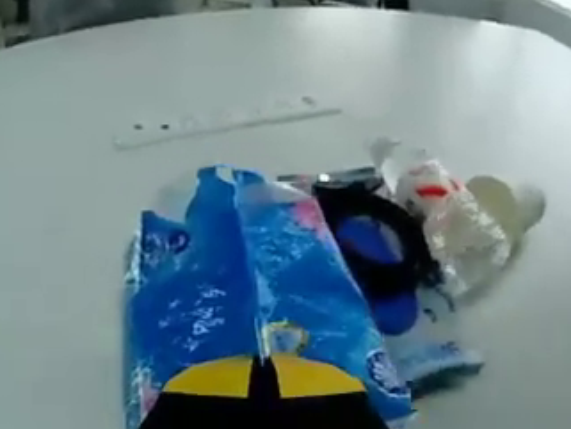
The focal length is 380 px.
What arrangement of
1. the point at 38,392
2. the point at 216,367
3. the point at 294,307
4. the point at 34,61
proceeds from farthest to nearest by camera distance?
the point at 34,61, the point at 38,392, the point at 294,307, the point at 216,367

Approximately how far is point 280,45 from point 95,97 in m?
0.202

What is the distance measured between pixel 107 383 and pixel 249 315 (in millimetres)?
97

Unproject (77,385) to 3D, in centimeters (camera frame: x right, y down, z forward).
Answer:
(-10.2, 8.8, 15.4)

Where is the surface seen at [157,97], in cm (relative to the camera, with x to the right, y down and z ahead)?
(-11.3, -10.2, 30.8)

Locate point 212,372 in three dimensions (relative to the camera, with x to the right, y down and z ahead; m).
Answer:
(-0.019, 0.043, 0.094)

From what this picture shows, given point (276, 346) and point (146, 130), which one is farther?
point (146, 130)

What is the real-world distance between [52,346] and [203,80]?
257mm

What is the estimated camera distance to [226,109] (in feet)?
0.977

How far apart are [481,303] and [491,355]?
0.032 metres

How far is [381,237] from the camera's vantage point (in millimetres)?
202

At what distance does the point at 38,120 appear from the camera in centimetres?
28.4

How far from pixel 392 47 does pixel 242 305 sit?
0.376 metres

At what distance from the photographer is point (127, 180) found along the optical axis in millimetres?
242

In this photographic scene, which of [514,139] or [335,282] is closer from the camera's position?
[335,282]

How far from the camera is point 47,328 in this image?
0.170 metres

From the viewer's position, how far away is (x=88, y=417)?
14.4 cm

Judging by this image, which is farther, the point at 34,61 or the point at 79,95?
the point at 34,61

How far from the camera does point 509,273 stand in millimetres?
206

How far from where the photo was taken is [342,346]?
0.119 m

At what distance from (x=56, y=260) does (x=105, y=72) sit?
228mm

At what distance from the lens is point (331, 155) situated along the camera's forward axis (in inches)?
10.52

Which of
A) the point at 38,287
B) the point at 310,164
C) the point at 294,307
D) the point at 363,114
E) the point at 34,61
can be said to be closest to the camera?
the point at 294,307
